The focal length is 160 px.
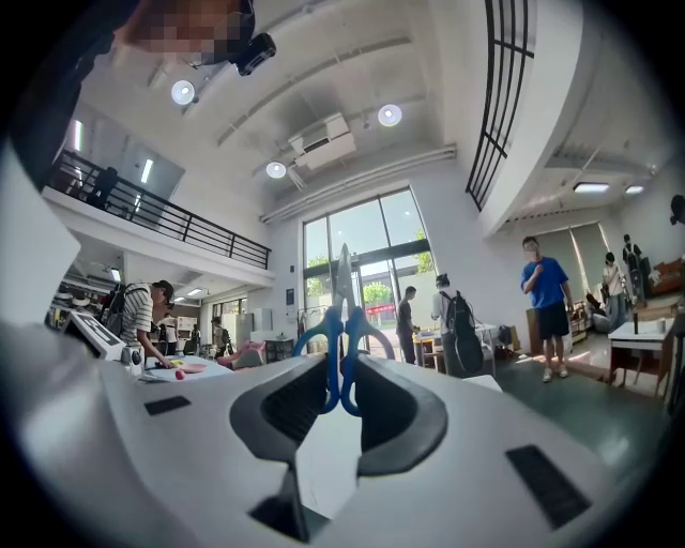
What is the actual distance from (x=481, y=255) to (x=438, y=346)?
2131mm

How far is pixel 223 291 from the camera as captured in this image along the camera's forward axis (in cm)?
551.1

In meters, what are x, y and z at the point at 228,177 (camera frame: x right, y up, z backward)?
(-3.599, 3.055, -3.911)

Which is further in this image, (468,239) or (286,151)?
(286,151)

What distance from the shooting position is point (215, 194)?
358.7 centimetres

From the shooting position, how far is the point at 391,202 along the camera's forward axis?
4.235 meters

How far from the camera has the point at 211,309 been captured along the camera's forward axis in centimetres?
576.7

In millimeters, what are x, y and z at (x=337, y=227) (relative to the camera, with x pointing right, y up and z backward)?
(-211, 1441, -4705)

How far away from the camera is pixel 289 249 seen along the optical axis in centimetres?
478.6

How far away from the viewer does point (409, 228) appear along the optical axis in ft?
12.682

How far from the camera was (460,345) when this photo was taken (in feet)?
5.122

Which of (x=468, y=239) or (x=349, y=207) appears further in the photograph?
(x=349, y=207)

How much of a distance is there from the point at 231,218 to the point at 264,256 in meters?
1.562

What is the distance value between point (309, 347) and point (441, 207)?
15.975 feet

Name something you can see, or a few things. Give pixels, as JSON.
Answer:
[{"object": "scissors", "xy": [343, 317]}]

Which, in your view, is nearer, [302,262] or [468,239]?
[468,239]

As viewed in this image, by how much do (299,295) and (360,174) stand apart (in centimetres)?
370.7

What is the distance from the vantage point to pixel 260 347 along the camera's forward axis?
255.8 centimetres
